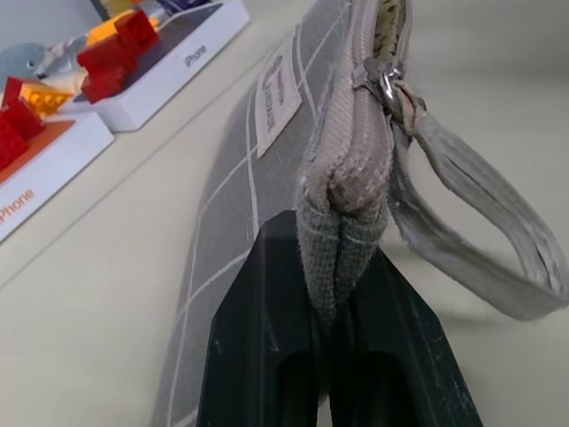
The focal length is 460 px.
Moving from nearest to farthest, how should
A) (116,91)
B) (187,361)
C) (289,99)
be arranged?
(187,361) → (289,99) → (116,91)

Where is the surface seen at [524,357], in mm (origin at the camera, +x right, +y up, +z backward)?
(55, -33, -107)

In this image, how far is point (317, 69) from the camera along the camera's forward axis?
149 millimetres

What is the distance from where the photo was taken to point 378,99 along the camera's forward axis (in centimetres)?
8.4

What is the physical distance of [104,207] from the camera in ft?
0.89

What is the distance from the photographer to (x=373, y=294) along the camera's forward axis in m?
0.07

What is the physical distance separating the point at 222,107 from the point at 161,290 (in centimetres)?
15.9

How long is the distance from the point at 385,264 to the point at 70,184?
0.30 meters

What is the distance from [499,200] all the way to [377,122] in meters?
0.04

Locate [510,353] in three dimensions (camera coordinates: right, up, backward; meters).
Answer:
(0.052, -0.032, -0.109)

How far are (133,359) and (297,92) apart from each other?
0.11m

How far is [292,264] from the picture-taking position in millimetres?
70

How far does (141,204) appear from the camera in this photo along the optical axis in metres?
0.26

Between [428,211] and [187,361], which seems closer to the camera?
[428,211]

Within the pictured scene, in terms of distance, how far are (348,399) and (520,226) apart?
0.06m

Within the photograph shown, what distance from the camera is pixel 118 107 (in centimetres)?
33.3

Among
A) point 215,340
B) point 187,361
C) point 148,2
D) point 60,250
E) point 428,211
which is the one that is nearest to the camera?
point 215,340

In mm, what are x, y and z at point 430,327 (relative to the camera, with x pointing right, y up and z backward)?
(20, -16, -64)

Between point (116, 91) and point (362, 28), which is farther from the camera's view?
point (116, 91)

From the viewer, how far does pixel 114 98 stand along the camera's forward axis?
33.5 cm

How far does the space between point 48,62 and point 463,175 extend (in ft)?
1.69

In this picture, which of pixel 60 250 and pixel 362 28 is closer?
pixel 362 28

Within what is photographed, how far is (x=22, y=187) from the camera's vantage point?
0.981 feet
